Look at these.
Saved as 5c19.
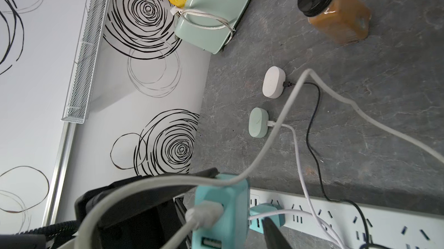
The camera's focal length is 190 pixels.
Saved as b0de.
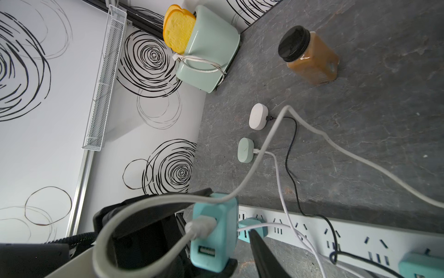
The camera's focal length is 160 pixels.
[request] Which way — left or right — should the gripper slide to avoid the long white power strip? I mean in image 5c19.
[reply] left
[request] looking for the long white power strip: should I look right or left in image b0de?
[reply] right
